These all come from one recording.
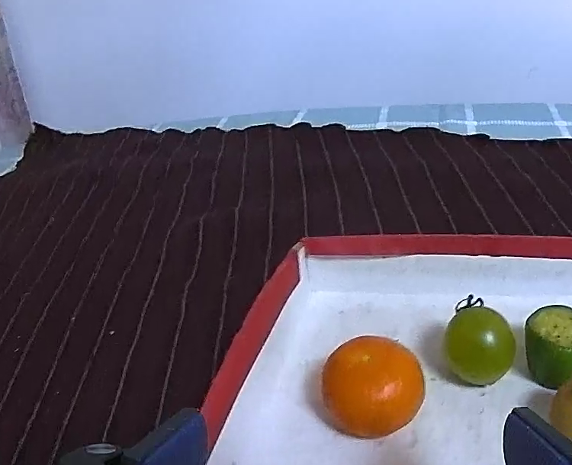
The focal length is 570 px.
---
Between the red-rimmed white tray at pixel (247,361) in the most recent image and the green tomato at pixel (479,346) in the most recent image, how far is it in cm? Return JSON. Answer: {"answer_cm": 10.0}
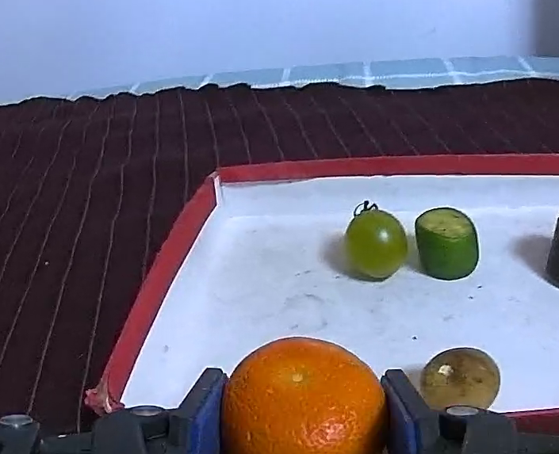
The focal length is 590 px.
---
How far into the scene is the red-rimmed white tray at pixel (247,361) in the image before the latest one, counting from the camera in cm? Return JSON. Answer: {"answer_cm": 24.4}
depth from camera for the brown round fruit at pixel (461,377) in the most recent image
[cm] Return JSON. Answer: {"answer_cm": 20.8}
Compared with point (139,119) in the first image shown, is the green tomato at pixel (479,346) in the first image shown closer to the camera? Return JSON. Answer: {"answer": true}
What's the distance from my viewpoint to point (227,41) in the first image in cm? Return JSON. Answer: {"answer_cm": 89.5}
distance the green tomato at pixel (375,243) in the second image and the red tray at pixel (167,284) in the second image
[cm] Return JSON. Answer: {"answer_cm": 10.3}
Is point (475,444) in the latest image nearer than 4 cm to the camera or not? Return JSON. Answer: {"answer": false}
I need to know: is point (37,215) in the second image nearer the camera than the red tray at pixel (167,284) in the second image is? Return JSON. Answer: {"answer": false}
